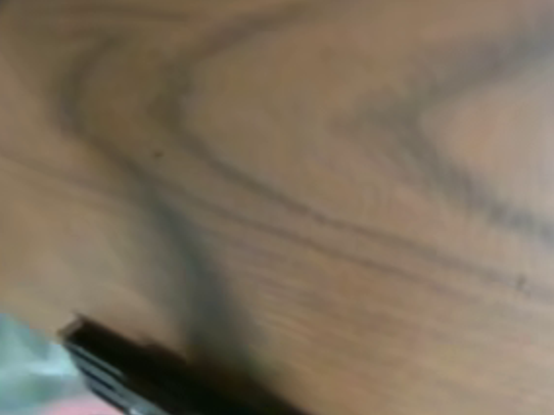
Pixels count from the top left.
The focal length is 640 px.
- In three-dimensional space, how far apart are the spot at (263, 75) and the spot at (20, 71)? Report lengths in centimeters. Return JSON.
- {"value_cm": 18.7}
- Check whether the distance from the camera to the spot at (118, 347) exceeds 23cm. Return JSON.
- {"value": true}
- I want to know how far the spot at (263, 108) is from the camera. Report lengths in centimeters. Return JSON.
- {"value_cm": 21.3}
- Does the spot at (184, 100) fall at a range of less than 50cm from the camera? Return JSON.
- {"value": true}
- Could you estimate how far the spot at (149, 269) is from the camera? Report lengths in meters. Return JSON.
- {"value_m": 0.348}
